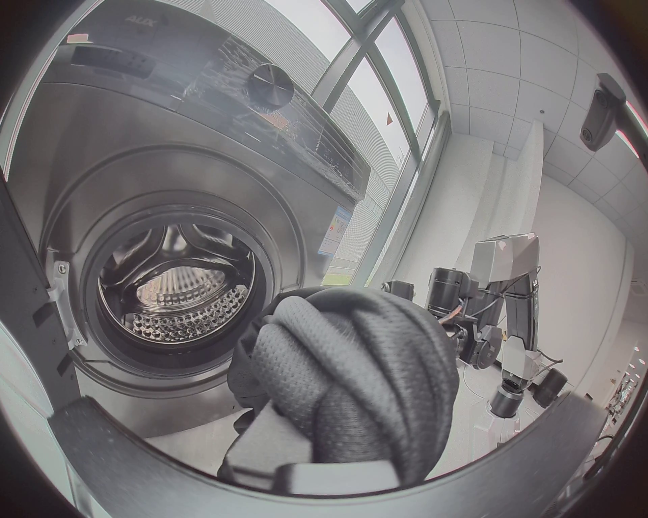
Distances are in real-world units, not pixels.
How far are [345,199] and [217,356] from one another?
0.429 m

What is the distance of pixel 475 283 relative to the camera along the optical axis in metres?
0.208

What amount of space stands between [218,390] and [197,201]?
42.5 centimetres

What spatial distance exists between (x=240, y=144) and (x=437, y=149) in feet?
8.716

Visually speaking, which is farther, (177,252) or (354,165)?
(177,252)

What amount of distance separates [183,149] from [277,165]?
4.78 inches

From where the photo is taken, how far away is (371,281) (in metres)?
2.168

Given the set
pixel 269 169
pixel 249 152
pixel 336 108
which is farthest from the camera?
pixel 336 108

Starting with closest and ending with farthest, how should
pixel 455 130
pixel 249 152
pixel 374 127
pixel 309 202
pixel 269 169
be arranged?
pixel 249 152 → pixel 269 169 → pixel 309 202 → pixel 374 127 → pixel 455 130

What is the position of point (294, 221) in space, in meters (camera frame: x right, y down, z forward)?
(-0.050, -0.065, 0.296)

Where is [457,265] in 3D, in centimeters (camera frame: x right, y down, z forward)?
(167.5, 7.7, 187.9)

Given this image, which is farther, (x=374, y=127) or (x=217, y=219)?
(x=374, y=127)

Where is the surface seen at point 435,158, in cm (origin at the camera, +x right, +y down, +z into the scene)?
(147.1, -133.1, 188.4)

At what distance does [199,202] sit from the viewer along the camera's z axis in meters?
0.181

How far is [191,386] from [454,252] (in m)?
2.557

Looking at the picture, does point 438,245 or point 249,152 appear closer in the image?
point 249,152

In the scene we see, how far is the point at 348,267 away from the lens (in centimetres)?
200.0

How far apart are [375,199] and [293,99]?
1.701 meters

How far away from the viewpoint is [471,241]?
1793 millimetres

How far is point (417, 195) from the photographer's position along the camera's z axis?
6.531 ft

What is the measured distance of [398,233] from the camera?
2.075 metres

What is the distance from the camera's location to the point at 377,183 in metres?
1.622

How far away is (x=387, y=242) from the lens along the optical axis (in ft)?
6.934
